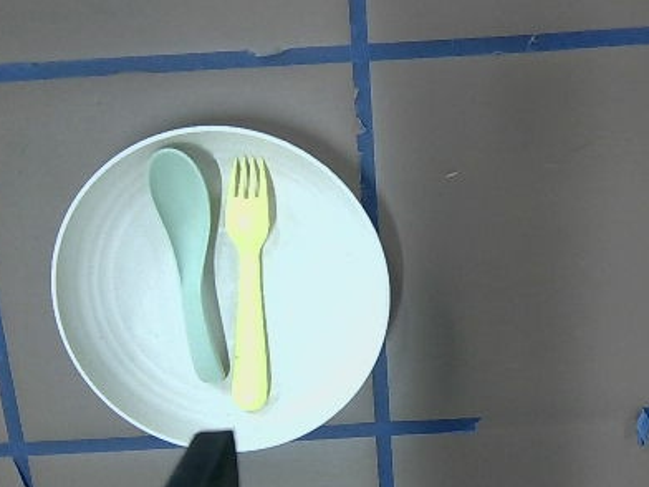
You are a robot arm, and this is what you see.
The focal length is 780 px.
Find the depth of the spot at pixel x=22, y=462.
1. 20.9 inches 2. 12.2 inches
1. 20.9 inches
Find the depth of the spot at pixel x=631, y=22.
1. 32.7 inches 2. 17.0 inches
2. 17.0 inches
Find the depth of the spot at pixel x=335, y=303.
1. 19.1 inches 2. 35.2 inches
1. 19.1 inches
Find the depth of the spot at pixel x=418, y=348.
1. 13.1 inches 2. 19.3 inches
2. 19.3 inches
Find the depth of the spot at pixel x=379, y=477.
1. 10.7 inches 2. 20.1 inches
2. 20.1 inches
